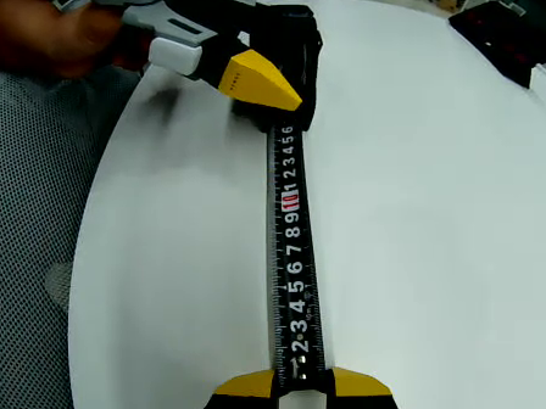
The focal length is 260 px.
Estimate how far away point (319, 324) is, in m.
0.113
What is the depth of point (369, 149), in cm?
17.6
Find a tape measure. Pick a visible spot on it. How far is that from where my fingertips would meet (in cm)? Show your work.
Where the fingertips would meet: at (310, 359), depth ≈ 12.5 cm
Tape measure: at (297, 351), depth ≈ 10.8 cm
Ahead = object depth - fingertip depth = 10.8 - 12.5 = -1.7 cm
Right of the fingertips ≈ -0.6 cm
Down from the fingertips ≈ -1.3 cm
Straight-line distance = sqrt(ahead^2 + right^2 + down^2) = sqrt((-1.7)^2 + (-0.6)^2 + (-1.3)^2) = 2.2 cm
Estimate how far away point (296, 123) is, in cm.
17.0
